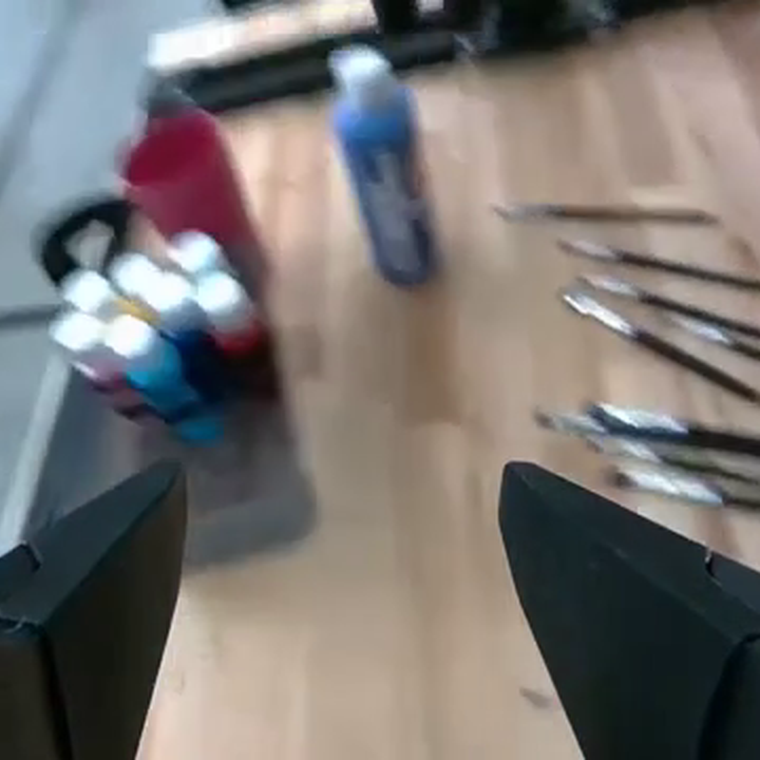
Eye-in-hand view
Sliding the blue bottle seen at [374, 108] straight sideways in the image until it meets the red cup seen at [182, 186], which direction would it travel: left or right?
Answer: left
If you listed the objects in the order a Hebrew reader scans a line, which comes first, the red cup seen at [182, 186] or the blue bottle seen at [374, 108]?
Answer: the blue bottle
